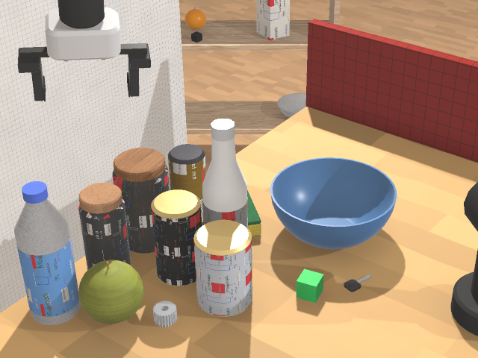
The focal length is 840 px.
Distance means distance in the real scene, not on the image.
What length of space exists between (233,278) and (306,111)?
0.59 m

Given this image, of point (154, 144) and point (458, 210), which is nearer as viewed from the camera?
point (458, 210)

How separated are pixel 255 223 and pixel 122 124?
1.785 feet

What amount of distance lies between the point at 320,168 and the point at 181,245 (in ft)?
0.96

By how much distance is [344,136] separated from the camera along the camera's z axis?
150.0 cm

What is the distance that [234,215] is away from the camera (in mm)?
1114

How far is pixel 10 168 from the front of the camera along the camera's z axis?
4.876 feet

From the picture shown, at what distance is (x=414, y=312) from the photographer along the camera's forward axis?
1.11 meters

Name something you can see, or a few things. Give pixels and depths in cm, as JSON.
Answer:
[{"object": "block", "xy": [309, 286], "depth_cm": 111.5}, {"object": "gear", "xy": [165, 313], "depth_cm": 108.6}]

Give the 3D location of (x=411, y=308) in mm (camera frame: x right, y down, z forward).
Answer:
(229, 171, 1114)

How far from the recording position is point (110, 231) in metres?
1.11

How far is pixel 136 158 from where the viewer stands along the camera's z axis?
1.18 m

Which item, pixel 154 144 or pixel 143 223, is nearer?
pixel 143 223

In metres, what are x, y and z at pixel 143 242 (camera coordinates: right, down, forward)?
(-0.138, 0.092, 1.206)

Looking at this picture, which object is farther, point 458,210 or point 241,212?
point 458,210

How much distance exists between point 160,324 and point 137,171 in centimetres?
21.2

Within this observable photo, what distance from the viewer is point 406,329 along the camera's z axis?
108.0 centimetres

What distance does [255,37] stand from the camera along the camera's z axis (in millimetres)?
2510
